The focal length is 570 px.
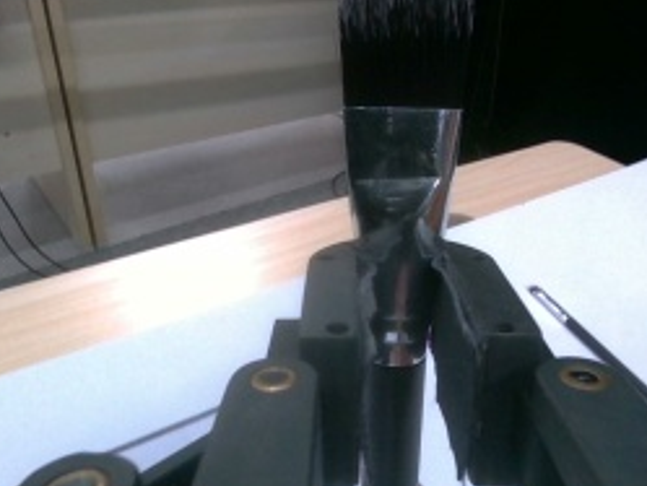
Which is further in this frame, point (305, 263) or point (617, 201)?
point (617, 201)

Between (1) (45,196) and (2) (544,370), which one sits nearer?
(2) (544,370)

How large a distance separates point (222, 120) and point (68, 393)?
4.437 ft

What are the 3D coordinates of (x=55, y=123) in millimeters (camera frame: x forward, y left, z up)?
(1276, 593, 265)

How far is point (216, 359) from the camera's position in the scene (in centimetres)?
28.3

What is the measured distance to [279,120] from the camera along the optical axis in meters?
1.654

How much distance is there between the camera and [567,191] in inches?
18.49

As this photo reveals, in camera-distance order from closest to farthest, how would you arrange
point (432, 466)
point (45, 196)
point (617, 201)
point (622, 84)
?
point (432, 466), point (617, 201), point (622, 84), point (45, 196)

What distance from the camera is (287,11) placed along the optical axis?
1.495m

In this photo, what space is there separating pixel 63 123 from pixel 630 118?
1.203 meters

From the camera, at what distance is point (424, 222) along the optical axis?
0.272 ft

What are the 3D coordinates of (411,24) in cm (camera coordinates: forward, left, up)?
(7.6, -1.2, 3.0)

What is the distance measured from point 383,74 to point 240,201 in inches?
66.40

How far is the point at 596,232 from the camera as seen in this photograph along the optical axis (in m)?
0.414

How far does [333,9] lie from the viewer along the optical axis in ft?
5.163

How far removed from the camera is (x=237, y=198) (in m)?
1.757

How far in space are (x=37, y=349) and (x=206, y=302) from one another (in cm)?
9.6

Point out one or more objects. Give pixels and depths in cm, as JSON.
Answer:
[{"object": "brush", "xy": [404, 139], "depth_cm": 7.9}]
